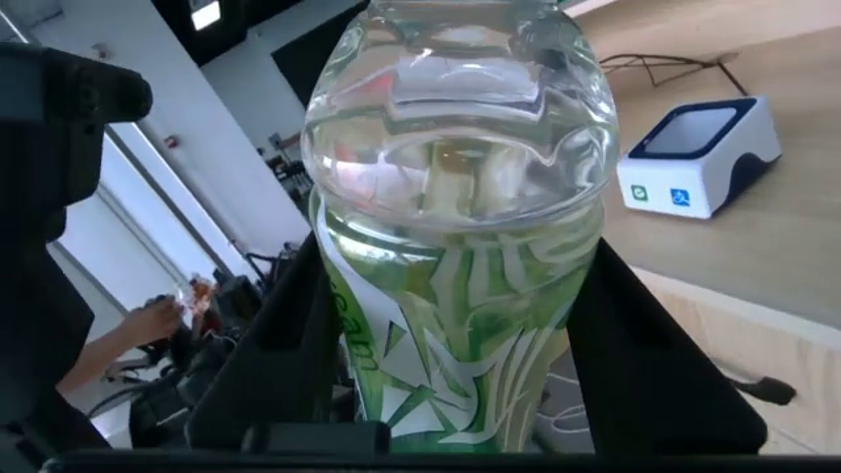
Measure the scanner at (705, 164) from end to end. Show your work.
True size ≈ 10.9 cm
Opposite edges: (665, 117), (734, 198)
Size in pixels = √((734 − 665)² + (198 − 117)²) = 106 px
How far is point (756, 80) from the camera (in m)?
0.559
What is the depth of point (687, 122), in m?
0.425
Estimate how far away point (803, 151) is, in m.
0.403
